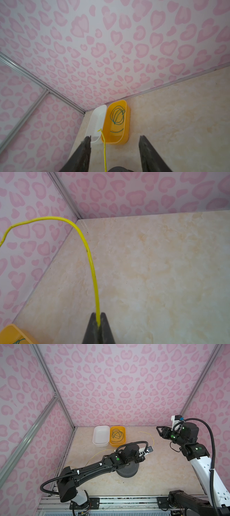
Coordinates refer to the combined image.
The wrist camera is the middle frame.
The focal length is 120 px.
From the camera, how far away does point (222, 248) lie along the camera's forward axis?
37.8 centimetres

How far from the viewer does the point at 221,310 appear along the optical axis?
1.011 feet

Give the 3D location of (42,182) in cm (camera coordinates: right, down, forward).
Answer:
(-35.4, -34.6, 51.6)

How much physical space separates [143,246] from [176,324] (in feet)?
0.792

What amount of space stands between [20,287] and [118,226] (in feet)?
1.708

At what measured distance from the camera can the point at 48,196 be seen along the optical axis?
55.0 cm

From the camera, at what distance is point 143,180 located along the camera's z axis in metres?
0.493

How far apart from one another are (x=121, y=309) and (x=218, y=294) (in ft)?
0.781

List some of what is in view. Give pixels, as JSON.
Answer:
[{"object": "yellow cable", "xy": [94, 274]}]

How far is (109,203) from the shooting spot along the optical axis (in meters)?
0.623

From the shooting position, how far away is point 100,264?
0.475m

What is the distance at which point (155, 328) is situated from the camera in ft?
1.052

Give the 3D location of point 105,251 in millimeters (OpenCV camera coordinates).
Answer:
(-43, -25, 501)

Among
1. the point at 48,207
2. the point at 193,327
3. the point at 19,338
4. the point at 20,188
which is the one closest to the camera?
the point at 193,327

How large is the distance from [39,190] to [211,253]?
27.92 inches

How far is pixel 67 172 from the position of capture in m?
0.537

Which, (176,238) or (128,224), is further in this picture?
(128,224)

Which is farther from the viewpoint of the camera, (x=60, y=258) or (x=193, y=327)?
(x=60, y=258)
